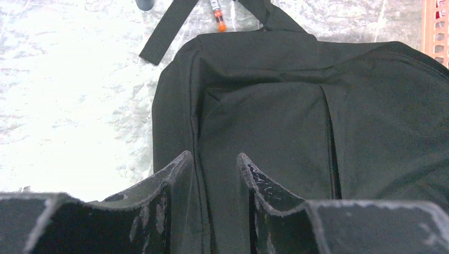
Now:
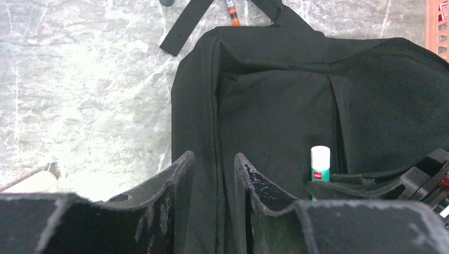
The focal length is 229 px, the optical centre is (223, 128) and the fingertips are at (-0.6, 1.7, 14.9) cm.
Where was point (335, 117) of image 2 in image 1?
[329, 129]
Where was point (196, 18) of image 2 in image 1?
[178, 22]
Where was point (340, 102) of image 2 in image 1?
[334, 113]
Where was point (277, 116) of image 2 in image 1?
[266, 132]
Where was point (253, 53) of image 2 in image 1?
[238, 64]
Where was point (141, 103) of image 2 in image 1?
[121, 118]
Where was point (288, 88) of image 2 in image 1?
[277, 101]
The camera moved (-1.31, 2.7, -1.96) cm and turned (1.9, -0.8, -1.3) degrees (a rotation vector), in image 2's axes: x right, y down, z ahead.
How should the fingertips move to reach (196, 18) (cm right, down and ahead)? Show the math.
Same point in image 1: (178, 22)
Lens distortion: small
Corrected for the turn = (178, 22) rotated by (-1.9, 0.8, 1.3) degrees = (184, 30)
Parallax in x = 184 − 196 = -12 px
Pixels from centre = 184 − 223 = -39 px
Depth = (focal length × move right − pixels from centre × move ahead) / parallax = (229 × (-1.31) − (-39) × (-1.96)) / (-12) = (-299.99 − 76.44) / (-12) = -376.43 / (-12) = 31.4 cm
Right of the camera ≈ -3.8 cm
Down from the camera ≈ -15.2 cm
From the fingertips = (right, down, depth) − fingertips = (-3.8, -15.2, 31.4) − (-0.6, 1.7, 14.9) = (-3.2, -16.9, 16.5) cm
Between the fingers? no
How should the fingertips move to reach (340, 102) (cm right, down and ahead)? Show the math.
Same point in image 1: (334, 113)
Lens distortion: small
Corrected for the turn = (334, 113) rotated by (-1.9, 0.8, 1.3) degrees = (338, 123)
Parallax in y = 123 − 102 = 21 px
Pixels from centre = 123 − 128 = -5 px
Depth = (focal length × move down − pixels from centre × move ahead) / parallax = (229 × 2.7 − (-5) × (-1.96)) / 21 = (618.3 − 9.8) / 21 = 608.5 / 21 = 29.0 cm
Right of the camera = (x − centre x) × depth / focal length = (340 − 223) × 29.0 / 229 = 14.8 cm
Down from the camera = (y − centre y) × depth / focal length = (102 − 128) × 29.0 / 229 = -3.3 cm
From the fingertips = (right, down, depth) − fingertips = (14.8, -3.3, 29.0) − (-0.6, 1.7, 14.9) = (15.4, -5.0, 14.1) cm
Between the fingers? no
